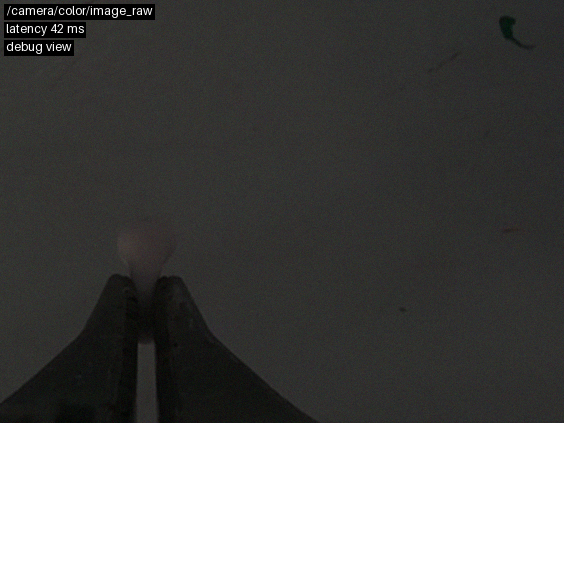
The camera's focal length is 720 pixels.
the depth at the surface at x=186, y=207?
I'd estimate 24.4 centimetres.
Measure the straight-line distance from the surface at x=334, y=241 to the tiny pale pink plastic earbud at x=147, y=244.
Looks like 11.2 centimetres.
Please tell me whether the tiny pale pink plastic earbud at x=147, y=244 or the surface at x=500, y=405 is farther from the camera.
the surface at x=500, y=405
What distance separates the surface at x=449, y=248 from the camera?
That's 24.3 centimetres.
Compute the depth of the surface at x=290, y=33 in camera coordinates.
Close to 21.1 centimetres.
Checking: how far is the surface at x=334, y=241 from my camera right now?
It's roughly 24.6 centimetres from the lens.
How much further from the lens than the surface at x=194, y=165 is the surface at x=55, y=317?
The surface at x=55, y=317 is 3.9 centimetres farther back.
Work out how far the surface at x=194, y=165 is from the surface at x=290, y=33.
Best guess: 5.3 centimetres.
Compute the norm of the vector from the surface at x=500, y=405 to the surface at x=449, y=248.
It comes to 7.0 centimetres.
